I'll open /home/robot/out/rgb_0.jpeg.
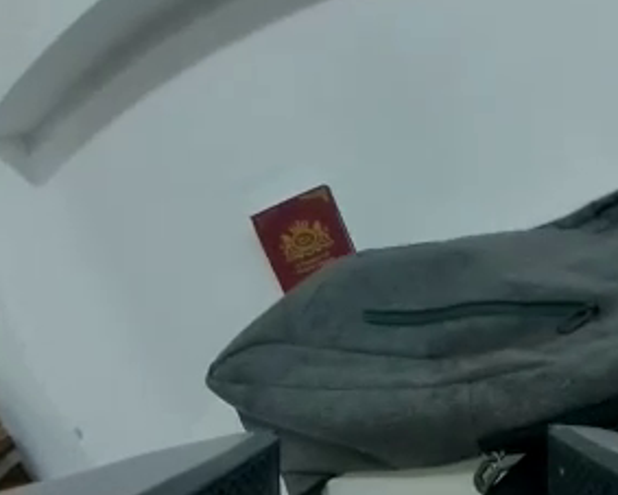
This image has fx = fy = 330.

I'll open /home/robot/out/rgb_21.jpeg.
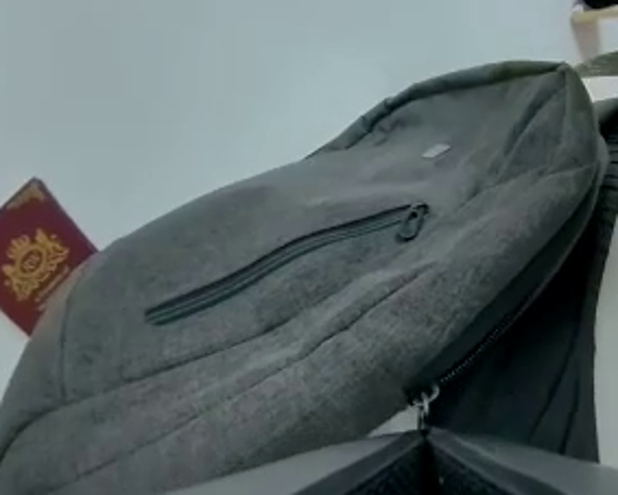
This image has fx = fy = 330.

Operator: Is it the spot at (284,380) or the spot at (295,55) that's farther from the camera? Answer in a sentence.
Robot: Of the spot at (284,380) and the spot at (295,55), the one sitting further away is the spot at (295,55).
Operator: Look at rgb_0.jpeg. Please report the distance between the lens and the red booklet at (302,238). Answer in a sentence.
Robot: The red booklet at (302,238) is at a depth of 0.623 m.
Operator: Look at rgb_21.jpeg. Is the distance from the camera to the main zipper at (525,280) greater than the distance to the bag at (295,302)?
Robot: no
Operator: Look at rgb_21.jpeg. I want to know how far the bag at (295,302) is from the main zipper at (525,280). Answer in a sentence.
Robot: As the crow flies, the bag at (295,302) to the main zipper at (525,280) is 0.104 m.
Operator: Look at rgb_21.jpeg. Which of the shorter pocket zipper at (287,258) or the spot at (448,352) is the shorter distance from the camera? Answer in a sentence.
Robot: Between the shorter pocket zipper at (287,258) and the spot at (448,352), the one closer to the camera is the spot at (448,352).
